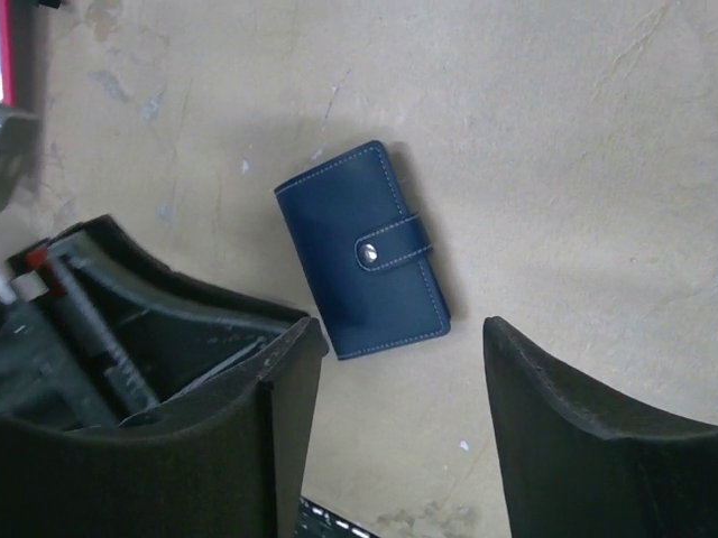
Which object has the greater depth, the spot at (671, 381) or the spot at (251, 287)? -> The spot at (251, 287).
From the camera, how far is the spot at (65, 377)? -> 20 cm.
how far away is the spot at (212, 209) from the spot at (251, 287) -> 6 cm.
